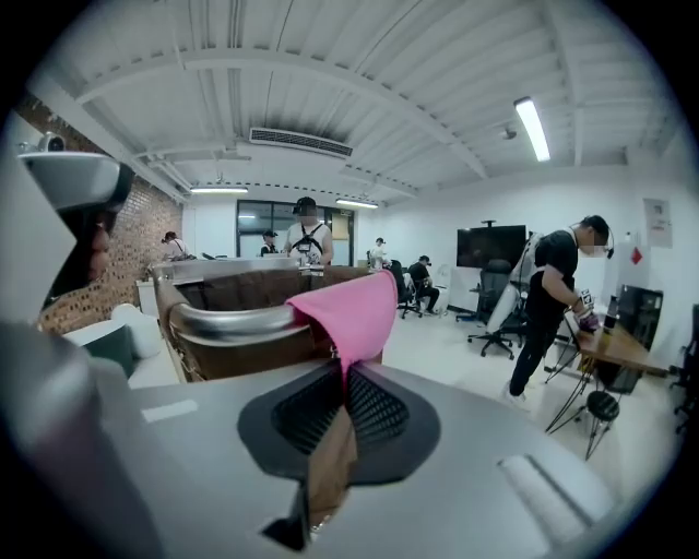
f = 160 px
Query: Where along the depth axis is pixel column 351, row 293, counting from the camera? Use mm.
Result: ~119 millimeters
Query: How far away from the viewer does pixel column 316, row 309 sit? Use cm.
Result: ~10.8 centimeters
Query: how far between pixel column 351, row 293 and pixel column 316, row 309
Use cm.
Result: ~2.8 centimeters
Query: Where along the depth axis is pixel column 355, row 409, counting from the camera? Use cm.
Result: ~8.7 centimeters
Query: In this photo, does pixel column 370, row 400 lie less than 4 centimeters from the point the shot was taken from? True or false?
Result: false
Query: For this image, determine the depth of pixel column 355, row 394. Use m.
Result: ~0.090 meters
